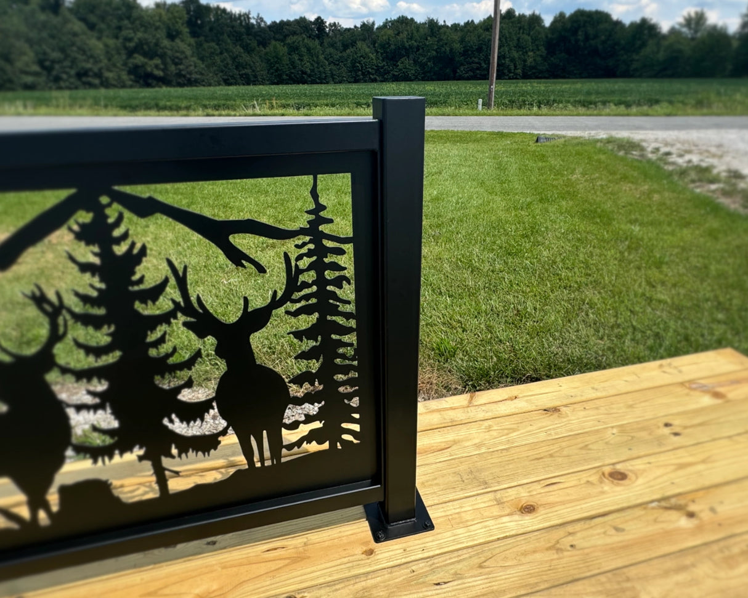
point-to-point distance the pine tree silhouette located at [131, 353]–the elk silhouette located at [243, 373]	0.21 meters.
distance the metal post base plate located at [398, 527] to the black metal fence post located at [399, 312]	0.48 meters.
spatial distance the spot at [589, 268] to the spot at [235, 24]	1.26 meters.
